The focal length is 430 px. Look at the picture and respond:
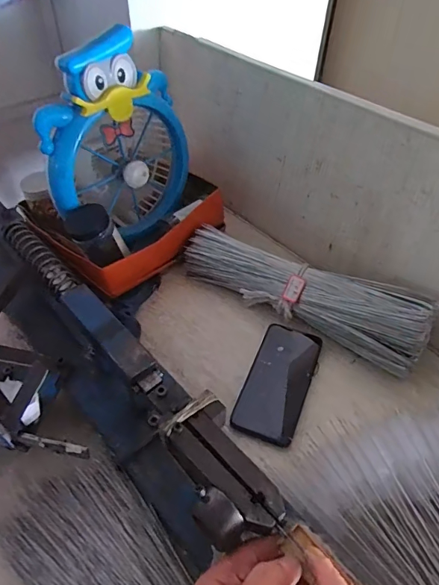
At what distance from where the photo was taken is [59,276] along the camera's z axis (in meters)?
0.461

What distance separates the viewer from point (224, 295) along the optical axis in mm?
636

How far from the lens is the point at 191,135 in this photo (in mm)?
746

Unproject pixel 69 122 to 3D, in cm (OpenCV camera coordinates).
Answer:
(-18.8, -21.2, 53.3)

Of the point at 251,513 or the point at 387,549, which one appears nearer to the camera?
the point at 251,513

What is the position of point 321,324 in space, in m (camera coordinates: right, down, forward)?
(0.136, 0.042, 0.568)

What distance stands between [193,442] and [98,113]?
0.412 metres

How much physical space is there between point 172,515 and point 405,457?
23.2cm

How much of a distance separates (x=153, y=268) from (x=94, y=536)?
13.70 inches

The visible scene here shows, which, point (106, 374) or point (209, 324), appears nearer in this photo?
point (106, 374)

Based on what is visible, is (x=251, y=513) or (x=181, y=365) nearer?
(x=251, y=513)

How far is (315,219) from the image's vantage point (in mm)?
640

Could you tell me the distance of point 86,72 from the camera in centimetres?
50.3

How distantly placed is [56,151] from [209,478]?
1.433 feet

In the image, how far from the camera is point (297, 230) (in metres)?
0.677

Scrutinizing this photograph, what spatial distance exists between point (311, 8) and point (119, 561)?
974 millimetres

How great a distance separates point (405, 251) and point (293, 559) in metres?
0.403

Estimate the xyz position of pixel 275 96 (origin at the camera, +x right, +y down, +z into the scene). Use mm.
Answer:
(77, -267, 582)

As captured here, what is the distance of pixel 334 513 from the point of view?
0.404 meters

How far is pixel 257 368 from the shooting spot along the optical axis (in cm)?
55.5

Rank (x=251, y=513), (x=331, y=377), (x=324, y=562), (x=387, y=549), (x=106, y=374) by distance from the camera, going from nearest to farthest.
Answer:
(x=324, y=562) < (x=251, y=513) < (x=387, y=549) < (x=106, y=374) < (x=331, y=377)

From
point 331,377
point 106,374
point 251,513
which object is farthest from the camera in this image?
point 331,377

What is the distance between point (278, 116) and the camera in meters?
0.597
